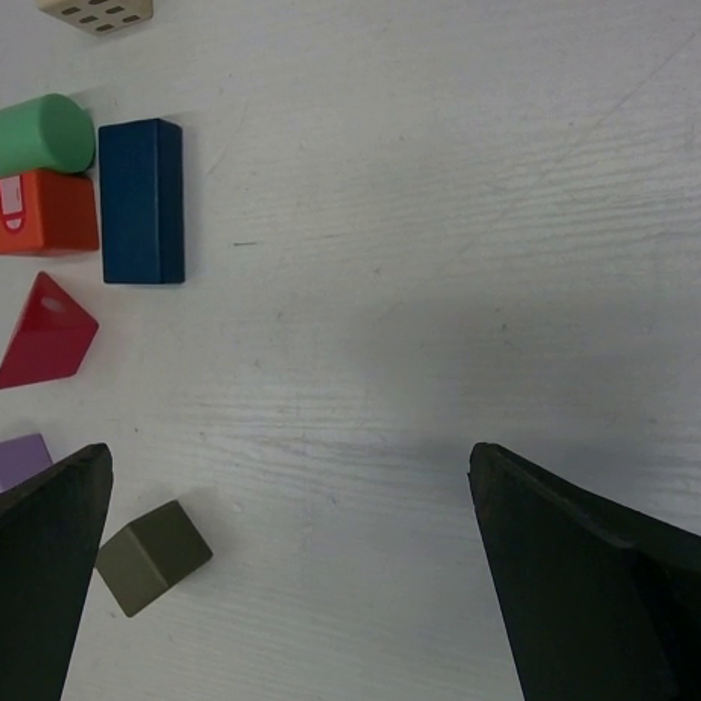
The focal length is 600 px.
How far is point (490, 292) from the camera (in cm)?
18.1
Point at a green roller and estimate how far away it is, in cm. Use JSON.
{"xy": [46, 133], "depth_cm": 21.8}
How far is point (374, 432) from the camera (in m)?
0.204
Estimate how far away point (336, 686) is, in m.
0.225
